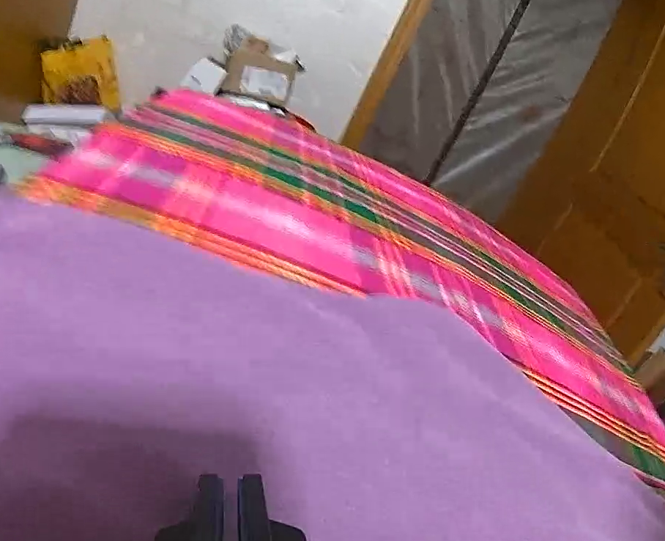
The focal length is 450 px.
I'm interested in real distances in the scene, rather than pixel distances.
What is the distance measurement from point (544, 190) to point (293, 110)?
3.398ft

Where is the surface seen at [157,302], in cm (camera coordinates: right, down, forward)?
(-6.7, 1.1, 16.4)

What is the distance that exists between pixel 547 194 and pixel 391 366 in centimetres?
172.9

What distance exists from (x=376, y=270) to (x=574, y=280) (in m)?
1.240

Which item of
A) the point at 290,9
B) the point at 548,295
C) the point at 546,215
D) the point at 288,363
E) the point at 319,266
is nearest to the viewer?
the point at 288,363

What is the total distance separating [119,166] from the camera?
284 millimetres

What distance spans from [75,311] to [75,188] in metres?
0.134

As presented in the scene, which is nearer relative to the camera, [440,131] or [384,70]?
[384,70]

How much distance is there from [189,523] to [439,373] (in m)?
0.158

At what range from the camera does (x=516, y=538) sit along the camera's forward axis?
0.161 m

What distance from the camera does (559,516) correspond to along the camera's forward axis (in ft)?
0.610

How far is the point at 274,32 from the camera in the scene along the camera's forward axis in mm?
1259

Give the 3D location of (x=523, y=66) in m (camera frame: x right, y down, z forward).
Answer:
(0.824, -0.874, 1.622)

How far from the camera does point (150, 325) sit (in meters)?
0.153

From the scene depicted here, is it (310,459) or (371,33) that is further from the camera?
(371,33)

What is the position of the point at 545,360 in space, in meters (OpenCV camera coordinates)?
(0.202, 0.071, 0.379)

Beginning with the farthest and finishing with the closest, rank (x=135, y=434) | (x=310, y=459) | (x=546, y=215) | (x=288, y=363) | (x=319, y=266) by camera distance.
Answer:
(x=546, y=215) → (x=319, y=266) → (x=288, y=363) → (x=310, y=459) → (x=135, y=434)

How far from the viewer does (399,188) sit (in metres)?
0.606

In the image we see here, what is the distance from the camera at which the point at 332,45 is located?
51.22 inches

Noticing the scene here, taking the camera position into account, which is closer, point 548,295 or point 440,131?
point 548,295

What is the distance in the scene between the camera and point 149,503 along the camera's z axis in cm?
10.2

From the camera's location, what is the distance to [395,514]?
0.470 feet

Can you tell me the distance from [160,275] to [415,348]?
12.6 centimetres
